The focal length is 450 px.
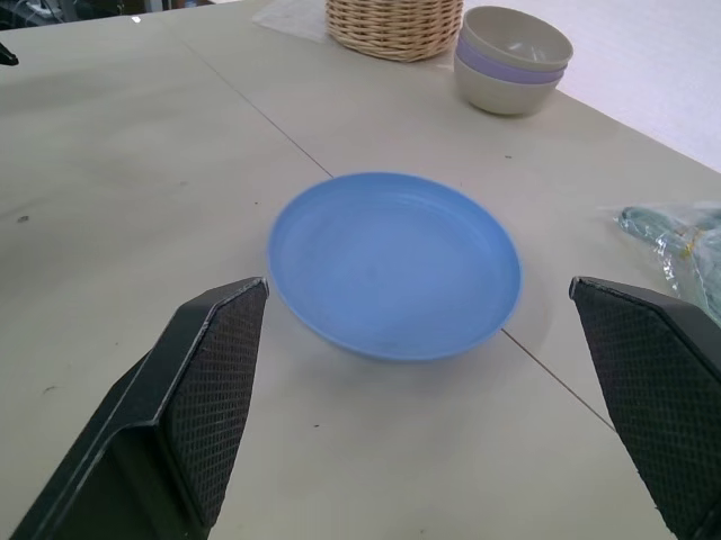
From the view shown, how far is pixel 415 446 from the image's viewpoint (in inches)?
10.20

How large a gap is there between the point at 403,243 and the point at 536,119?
320mm

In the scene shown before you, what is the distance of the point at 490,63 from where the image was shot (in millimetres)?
499

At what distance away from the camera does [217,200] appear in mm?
388

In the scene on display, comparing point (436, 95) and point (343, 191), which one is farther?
point (436, 95)

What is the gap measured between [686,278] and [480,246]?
0.582ft

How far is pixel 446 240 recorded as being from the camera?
14.91 inches

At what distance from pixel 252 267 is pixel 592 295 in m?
0.277

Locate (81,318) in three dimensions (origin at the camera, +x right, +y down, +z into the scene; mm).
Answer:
(-184, 34, 297)

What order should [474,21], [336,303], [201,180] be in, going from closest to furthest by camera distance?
[336,303] < [201,180] < [474,21]

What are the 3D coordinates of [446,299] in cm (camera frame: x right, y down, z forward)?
(6.8, 2.3, 33.2)

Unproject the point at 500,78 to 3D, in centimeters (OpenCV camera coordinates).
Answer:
(16.6, -21.9, 50.5)

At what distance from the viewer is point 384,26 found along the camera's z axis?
1.899 feet

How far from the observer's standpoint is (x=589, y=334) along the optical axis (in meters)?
0.096

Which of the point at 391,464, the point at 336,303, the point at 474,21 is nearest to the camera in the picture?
the point at 391,464

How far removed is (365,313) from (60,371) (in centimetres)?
19.7

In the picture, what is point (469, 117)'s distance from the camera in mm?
542

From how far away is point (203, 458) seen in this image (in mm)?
68

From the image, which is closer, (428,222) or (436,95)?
(428,222)

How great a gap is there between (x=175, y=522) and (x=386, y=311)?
0.854 ft

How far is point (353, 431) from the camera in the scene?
26.0 centimetres

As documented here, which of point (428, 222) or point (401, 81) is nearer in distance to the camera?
point (428, 222)

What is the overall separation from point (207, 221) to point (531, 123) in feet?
1.373
